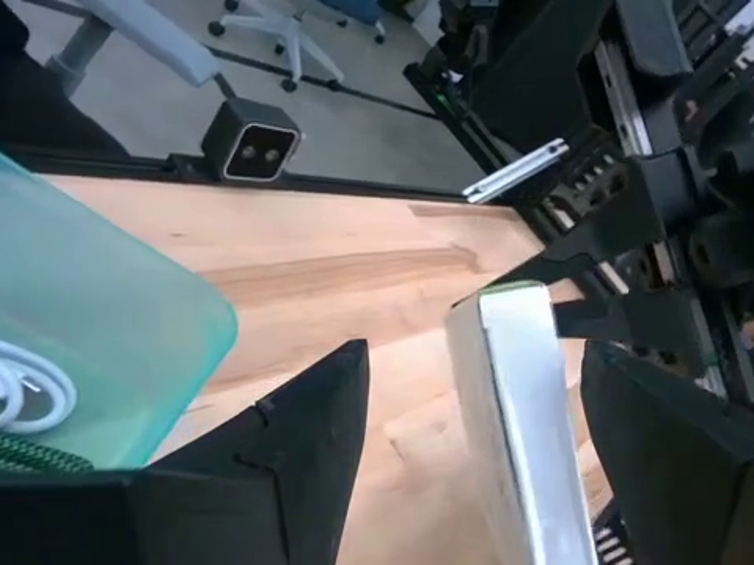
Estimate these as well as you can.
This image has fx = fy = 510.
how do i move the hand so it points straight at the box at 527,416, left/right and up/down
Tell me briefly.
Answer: 0.4 in right and 0.5 in down, then it's aligned.
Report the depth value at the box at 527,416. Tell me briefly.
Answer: It's 4.4 in away.
